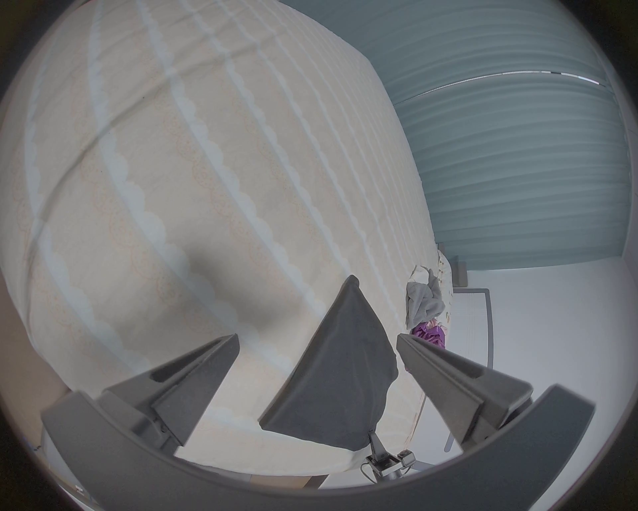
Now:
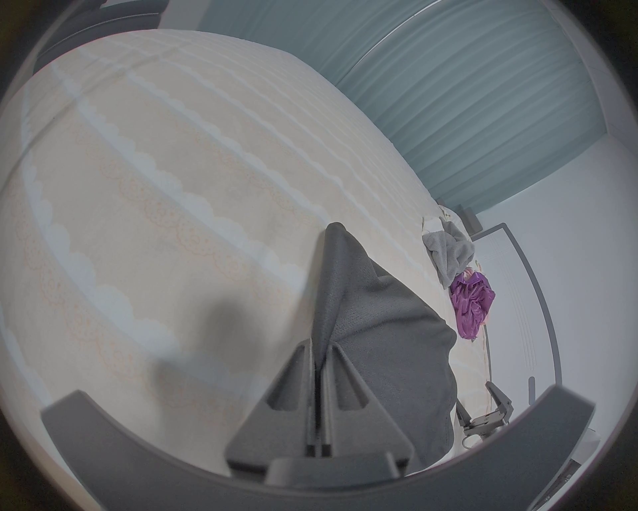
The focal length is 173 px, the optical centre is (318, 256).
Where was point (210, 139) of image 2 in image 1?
[293, 189]
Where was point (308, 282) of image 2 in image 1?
[324, 311]
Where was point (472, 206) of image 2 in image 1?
[467, 262]
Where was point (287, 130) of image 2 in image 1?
[344, 181]
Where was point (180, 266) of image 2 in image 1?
[267, 294]
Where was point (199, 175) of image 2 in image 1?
[283, 226]
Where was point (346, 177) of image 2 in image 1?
[370, 230]
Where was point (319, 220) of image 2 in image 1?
[343, 271]
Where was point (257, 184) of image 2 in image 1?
[315, 238]
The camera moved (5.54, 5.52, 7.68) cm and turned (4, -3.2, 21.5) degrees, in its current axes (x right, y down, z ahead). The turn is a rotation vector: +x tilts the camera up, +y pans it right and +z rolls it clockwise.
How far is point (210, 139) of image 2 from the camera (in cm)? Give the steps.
Match in image 1: (293, 189)
Lens distortion: too large to triangulate
Depth: about 12.3 cm
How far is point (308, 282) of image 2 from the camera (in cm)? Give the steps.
Match in image 1: (324, 311)
Lens distortion: small
Without the rotation = (324, 311) rotated by (-4, 3.2, -21.5) degrees = (356, 317)
Parallax in x = 356 - 308 = 48 px
Pixels from centre = 356 - 318 = 38 px
Depth = (focal length * move right - pixels from centre * move ahead) / parallax = (173 * 5.54 - 38 * 7.68) / 48 = (958.42 - 291.84) / 48 = 666.58 / 48 = 13.9 cm
